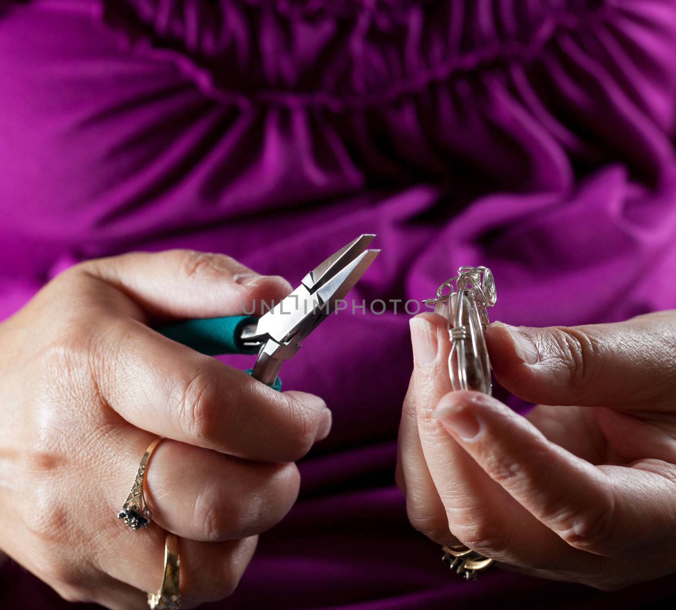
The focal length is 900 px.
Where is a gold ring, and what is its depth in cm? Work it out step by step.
Position in the image: (137, 496)
Edges: (131, 528), (158, 436)
Size in the image = √((158 − 131)² + (528 − 436)²) = 96 px
True size ≈ 2.4 cm
Distance from the camera = focal length × true size ÷ size in the image = 900 × 2.4 ÷ 96 = 22.5 cm
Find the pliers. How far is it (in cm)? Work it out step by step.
Position in the image: (280, 317)
Edges: (207, 354), (379, 250)
Size in the image = √((379 − 207)² + (354 − 250)²) = 201 px
True size ≈ 5.0 cm
Distance from the camera = focal length × true size ÷ size in the image = 900 × 5.0 ÷ 201 = 22.4 cm
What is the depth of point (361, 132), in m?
0.32
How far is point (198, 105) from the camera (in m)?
0.30
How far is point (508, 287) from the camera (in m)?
0.29
